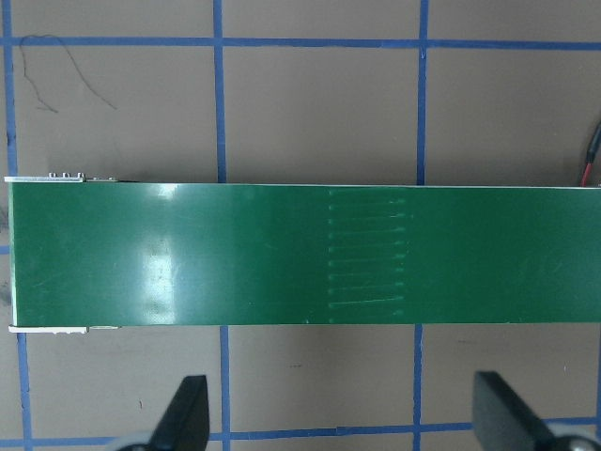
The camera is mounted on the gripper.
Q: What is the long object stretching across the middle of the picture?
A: A green conveyor belt
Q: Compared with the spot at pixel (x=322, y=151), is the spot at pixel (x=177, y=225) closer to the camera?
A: Yes.
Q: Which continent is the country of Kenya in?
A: Africa
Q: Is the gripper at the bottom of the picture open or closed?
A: Open
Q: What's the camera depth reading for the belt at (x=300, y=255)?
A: 459 mm.
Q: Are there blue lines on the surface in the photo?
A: Yes
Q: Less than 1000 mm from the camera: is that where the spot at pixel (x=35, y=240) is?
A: Yes.
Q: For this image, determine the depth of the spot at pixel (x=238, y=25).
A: 510 mm.
